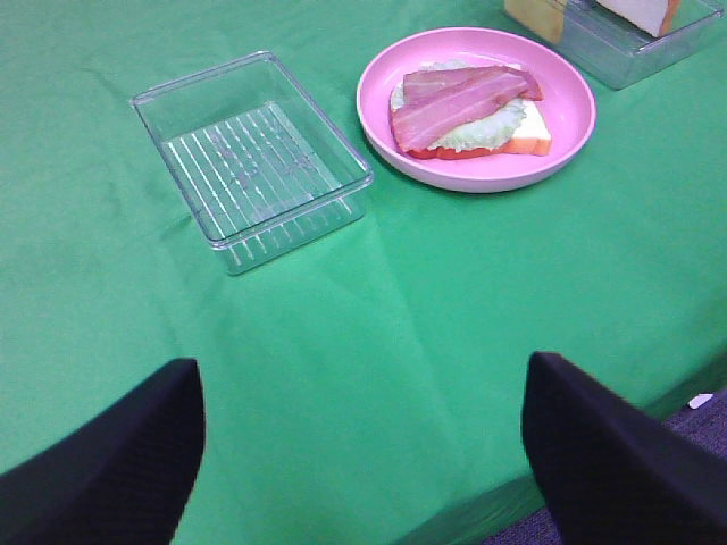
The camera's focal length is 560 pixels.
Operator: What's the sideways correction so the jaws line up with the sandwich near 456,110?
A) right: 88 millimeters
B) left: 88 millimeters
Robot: A
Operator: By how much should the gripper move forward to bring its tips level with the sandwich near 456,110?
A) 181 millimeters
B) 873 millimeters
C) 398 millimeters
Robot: C
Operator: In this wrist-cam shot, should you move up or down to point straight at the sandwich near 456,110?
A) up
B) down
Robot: A
